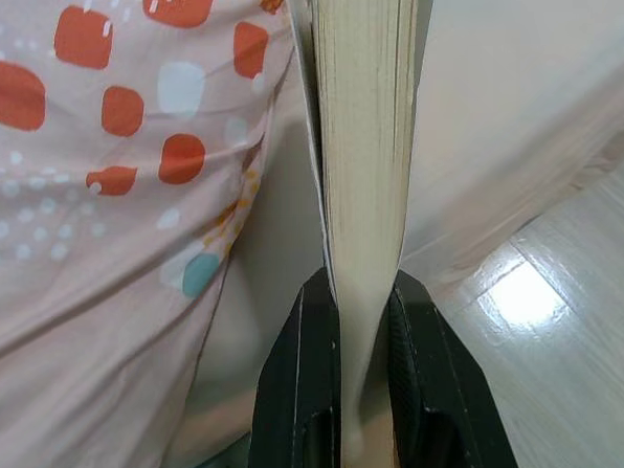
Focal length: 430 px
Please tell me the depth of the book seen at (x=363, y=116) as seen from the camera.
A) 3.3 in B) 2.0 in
A) 3.3 in
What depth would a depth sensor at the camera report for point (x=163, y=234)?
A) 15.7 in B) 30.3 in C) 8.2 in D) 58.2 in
C) 8.2 in
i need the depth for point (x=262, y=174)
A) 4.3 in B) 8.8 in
B) 8.8 in
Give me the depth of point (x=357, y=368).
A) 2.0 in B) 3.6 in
B) 3.6 in
